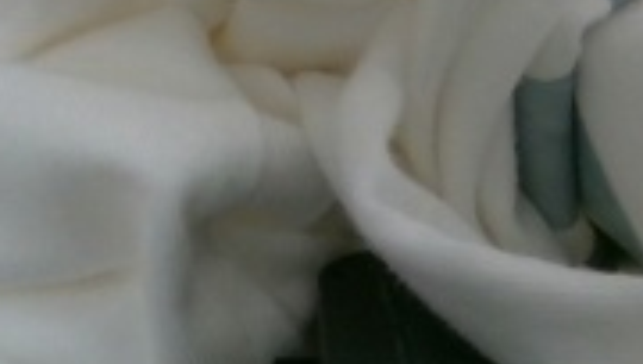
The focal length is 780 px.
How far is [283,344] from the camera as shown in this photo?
92 mm

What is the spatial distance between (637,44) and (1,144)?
2.77 inches

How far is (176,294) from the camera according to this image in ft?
0.277

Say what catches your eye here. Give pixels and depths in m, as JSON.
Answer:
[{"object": "bunched white cloth", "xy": [151, 180], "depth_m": 0.082}]

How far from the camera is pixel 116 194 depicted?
8.3 centimetres

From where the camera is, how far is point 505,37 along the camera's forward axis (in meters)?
0.089

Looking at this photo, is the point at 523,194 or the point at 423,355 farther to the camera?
the point at 523,194

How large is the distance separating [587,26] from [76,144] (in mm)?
58

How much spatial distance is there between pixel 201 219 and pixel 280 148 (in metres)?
0.013

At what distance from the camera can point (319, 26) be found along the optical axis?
0.097 m

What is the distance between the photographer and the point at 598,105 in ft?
0.303

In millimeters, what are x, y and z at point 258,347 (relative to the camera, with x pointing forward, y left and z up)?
(90, 7, -20)

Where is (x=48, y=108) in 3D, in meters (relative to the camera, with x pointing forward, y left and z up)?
(0.083, 0.029, 0.008)

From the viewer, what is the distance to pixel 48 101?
8.3 centimetres

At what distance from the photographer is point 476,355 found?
0.264 ft
